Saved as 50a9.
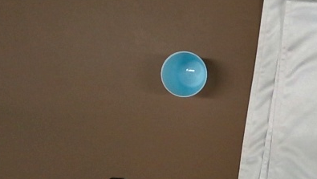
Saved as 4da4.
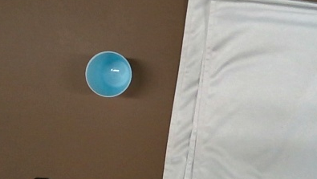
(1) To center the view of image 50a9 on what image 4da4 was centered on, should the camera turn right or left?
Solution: Right.
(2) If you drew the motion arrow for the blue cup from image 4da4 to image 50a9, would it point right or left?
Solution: Right.
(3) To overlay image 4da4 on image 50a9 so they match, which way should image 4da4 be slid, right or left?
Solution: Right.
